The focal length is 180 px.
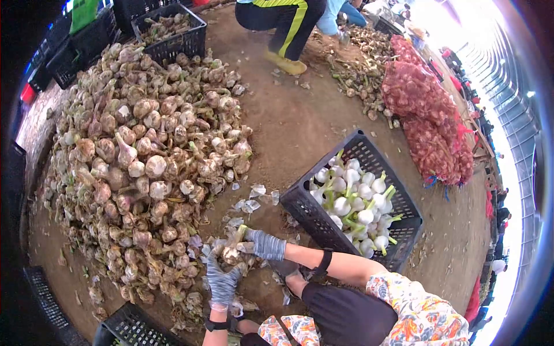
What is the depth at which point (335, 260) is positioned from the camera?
1.175ft

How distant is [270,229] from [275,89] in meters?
0.603

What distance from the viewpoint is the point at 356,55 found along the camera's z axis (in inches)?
41.85

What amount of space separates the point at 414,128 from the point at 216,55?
1.225 metres

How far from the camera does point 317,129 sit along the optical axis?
0.740m

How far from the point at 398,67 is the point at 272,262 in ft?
3.784

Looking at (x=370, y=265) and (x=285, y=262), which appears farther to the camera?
(x=285, y=262)

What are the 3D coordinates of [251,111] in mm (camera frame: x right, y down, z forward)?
(-104, -271, 706)

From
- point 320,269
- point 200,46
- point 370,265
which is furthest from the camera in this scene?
point 200,46

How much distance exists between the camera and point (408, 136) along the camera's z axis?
848mm

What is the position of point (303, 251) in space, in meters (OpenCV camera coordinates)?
(0.062, 0.174, 0.376)

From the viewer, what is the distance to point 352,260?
344mm

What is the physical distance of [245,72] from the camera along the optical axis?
31.20 inches

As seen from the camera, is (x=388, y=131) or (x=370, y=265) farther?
(x=388, y=131)

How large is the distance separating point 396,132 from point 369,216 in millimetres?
693

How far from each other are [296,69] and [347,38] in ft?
1.413

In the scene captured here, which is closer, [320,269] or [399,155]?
[320,269]

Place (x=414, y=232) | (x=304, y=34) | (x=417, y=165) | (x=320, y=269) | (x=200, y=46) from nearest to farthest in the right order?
1. (x=320, y=269)
2. (x=414, y=232)
3. (x=304, y=34)
4. (x=200, y=46)
5. (x=417, y=165)

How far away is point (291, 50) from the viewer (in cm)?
69.3

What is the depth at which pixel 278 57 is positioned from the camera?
0.761 metres

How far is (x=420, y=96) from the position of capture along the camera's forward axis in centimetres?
62.8

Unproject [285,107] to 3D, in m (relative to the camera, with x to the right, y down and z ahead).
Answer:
(0.041, -0.294, 0.727)

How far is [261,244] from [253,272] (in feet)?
0.824
